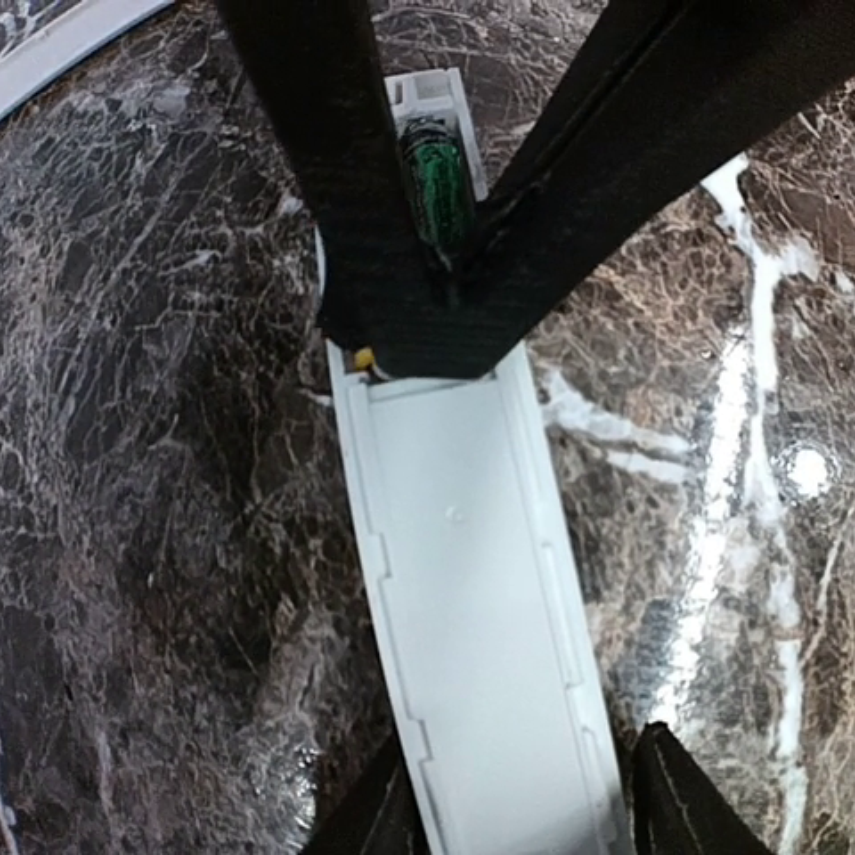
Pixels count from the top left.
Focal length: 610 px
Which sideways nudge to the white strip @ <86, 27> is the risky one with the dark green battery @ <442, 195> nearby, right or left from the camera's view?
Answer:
Right
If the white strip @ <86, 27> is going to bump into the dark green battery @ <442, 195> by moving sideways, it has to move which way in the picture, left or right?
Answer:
Right
